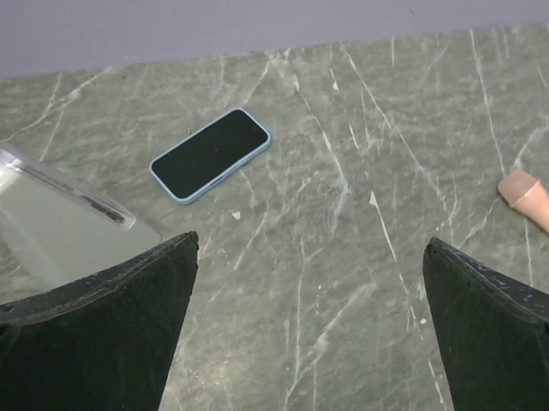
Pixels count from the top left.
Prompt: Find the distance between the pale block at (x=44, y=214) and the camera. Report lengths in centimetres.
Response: Approximately 29.8 cm.

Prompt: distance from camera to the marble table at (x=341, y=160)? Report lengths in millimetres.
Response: 536 mm, roughly.

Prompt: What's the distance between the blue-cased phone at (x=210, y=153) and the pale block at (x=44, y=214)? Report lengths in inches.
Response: That's roughly 9.1 in.

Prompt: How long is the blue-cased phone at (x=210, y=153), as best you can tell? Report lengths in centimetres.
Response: Roughly 15.3 cm.

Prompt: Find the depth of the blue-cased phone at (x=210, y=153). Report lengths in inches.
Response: Around 20.0 in.

